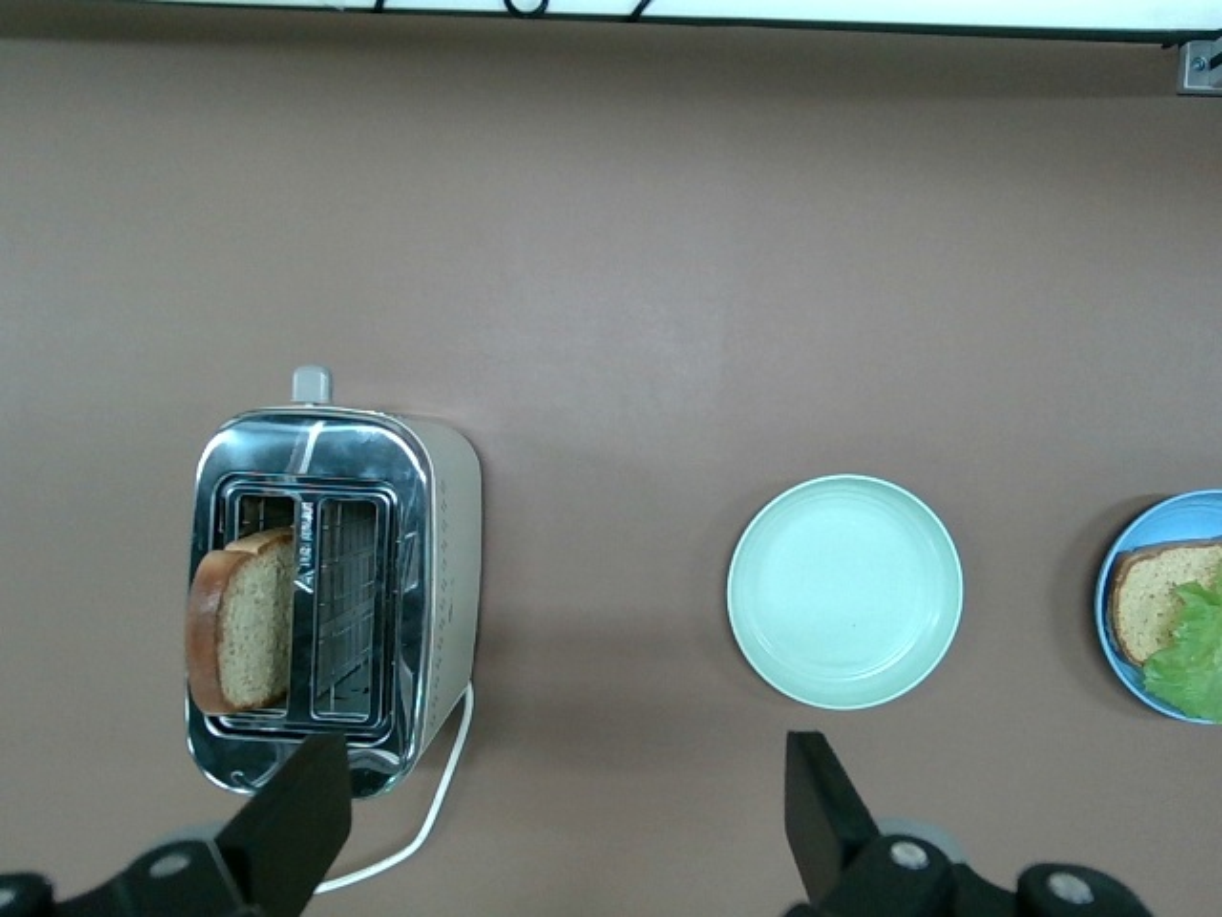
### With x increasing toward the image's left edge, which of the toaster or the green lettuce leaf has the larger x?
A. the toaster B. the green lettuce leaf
A

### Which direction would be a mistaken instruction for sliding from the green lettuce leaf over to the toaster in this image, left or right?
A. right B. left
A

